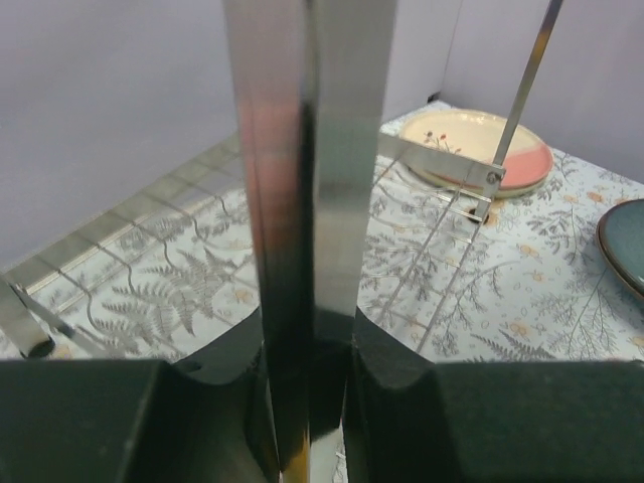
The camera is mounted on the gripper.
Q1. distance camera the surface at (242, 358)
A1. ~3.1 in

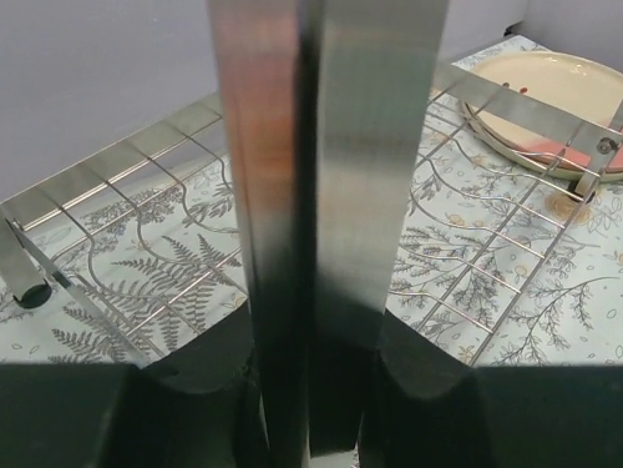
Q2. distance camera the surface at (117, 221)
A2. ~15.9 in

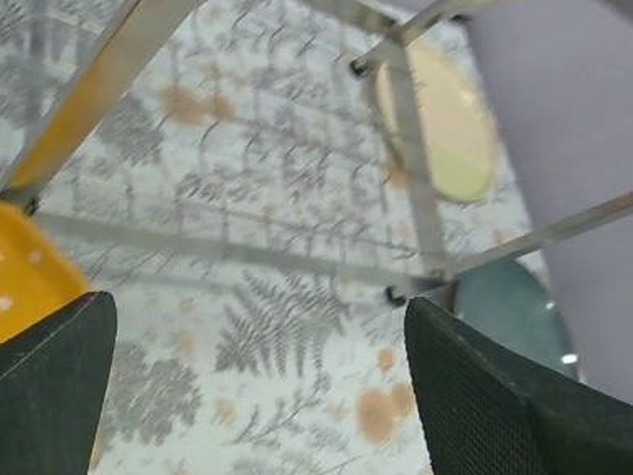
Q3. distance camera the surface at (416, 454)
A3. ~23.0 in

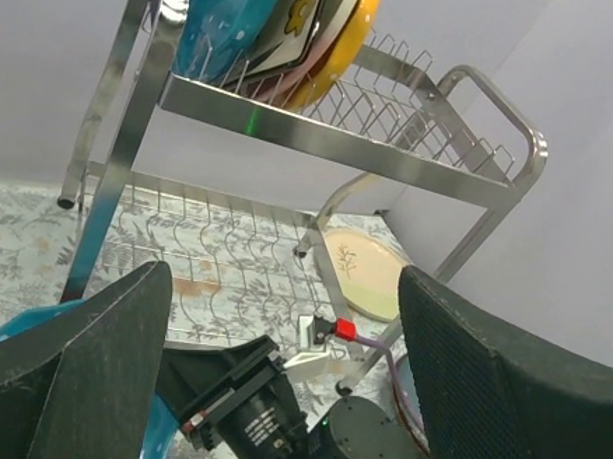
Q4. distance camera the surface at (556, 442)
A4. ~2.5 in

